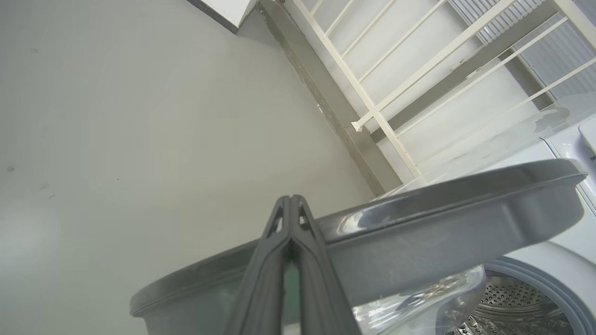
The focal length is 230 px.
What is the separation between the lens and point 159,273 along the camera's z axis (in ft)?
1.856

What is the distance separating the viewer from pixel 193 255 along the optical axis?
642 mm

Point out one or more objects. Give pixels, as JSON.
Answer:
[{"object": "white metal railing", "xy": [414, 79]}]
